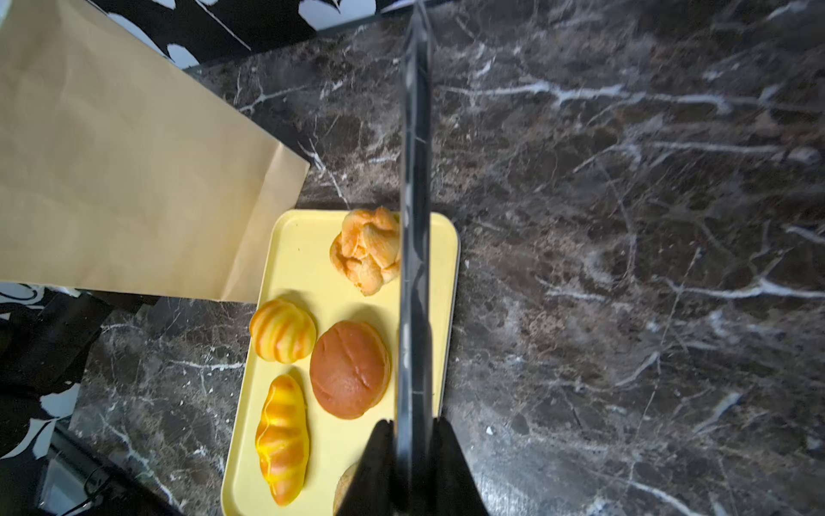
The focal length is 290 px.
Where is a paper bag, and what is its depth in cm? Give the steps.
Pixel: (147, 187)
Endpoints: (137, 292), (157, 55)
Size in pixels = √((157 - 137)² + (292 - 55)²) = 238 px
Real size ≈ 22.3 cm
Distance = focal length × real size / size in pixels = 290 × 22.3 / 238 = 27.2 cm
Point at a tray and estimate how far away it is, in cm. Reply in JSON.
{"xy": [302, 278], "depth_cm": 39.2}
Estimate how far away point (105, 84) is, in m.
0.235
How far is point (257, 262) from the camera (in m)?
0.421
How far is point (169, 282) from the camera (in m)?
0.335
